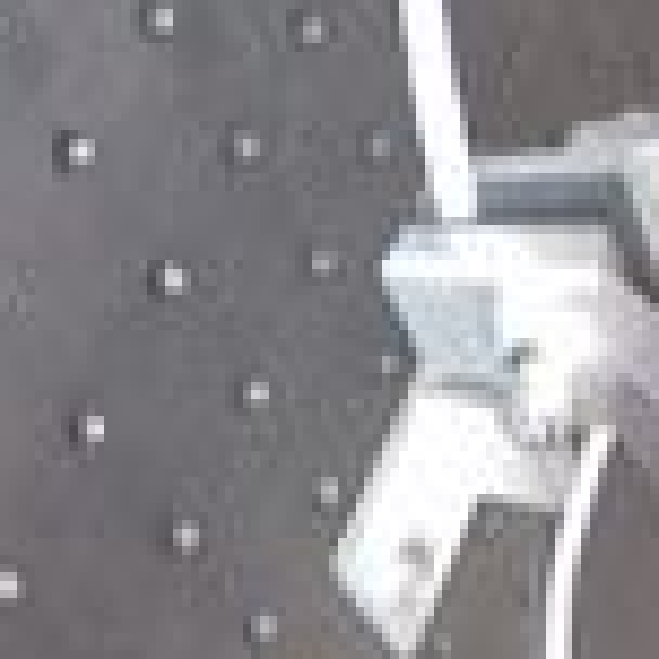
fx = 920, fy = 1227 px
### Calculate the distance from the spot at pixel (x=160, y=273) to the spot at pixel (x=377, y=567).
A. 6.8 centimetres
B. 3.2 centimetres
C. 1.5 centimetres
A

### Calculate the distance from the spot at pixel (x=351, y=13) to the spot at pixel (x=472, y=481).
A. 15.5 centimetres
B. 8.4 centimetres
B

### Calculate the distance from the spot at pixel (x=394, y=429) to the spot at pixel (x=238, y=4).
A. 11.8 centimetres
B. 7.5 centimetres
B

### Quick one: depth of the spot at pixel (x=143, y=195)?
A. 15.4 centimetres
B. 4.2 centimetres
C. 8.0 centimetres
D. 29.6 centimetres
A

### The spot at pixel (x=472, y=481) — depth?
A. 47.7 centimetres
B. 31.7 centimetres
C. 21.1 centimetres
C

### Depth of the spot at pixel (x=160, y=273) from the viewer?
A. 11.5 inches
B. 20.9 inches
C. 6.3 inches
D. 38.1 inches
C

